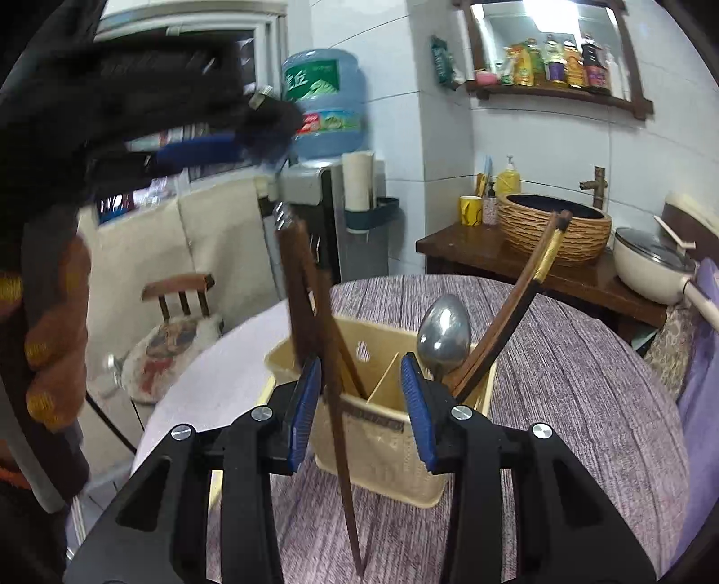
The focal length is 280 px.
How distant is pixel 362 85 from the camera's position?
0.762 meters

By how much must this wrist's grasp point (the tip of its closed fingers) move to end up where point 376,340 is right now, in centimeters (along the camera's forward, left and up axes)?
(7.8, -1.1, -0.1)

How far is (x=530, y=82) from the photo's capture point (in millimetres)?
617

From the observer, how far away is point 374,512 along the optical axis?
0.193m

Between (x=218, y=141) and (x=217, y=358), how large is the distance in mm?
374

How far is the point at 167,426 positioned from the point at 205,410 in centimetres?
6.6

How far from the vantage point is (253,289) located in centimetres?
102.9

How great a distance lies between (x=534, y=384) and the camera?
0.987 feet

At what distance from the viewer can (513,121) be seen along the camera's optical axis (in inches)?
31.75

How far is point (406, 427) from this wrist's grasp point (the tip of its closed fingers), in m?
0.044

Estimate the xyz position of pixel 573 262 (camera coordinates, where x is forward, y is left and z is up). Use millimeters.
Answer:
(573, -567, 75)

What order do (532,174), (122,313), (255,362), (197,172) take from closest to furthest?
(255,362)
(122,313)
(197,172)
(532,174)

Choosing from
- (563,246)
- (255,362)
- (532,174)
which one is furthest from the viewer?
(532,174)

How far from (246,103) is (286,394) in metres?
0.108

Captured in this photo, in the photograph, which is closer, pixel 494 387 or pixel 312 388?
pixel 312 388

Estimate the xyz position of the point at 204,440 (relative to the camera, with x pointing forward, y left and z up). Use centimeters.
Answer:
(6.8, 4.9, -4.8)

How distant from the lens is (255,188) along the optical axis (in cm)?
92.2

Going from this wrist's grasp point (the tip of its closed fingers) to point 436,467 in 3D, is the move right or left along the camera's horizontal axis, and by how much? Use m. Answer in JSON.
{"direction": "right", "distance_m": 0.021}

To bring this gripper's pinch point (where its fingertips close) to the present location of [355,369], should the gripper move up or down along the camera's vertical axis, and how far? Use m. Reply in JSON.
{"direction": "down", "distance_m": 0.031}

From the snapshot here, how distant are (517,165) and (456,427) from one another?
3.714 ft

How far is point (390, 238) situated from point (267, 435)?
964 millimetres

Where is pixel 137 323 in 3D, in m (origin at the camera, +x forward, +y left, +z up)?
(0.692, 0.736, -0.111)

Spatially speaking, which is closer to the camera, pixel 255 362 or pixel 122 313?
pixel 255 362

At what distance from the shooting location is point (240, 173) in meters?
0.888

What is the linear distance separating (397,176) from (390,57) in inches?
16.98

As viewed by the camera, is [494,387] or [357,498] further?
[494,387]

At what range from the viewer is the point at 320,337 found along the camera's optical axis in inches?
5.64
